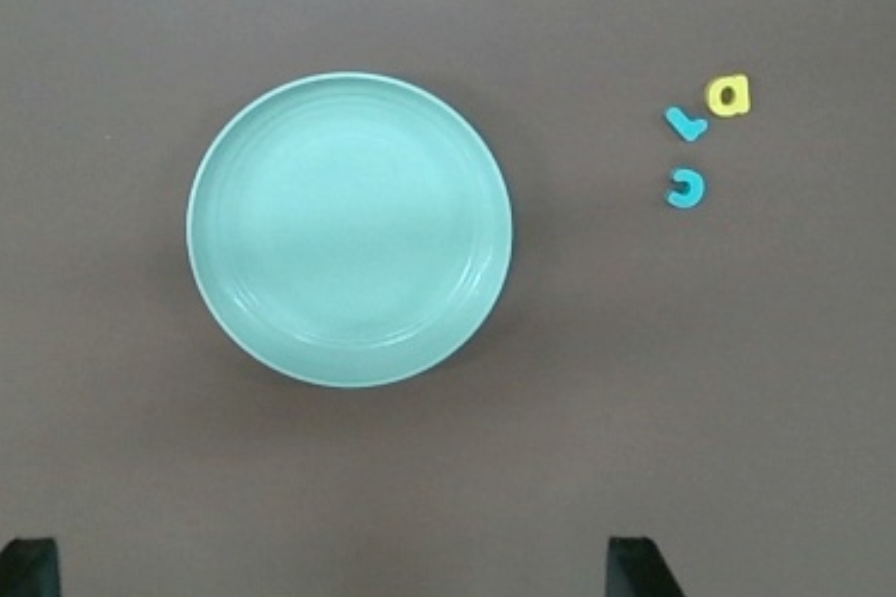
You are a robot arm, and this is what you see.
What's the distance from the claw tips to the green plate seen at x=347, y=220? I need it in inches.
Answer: approximately 16.7 in
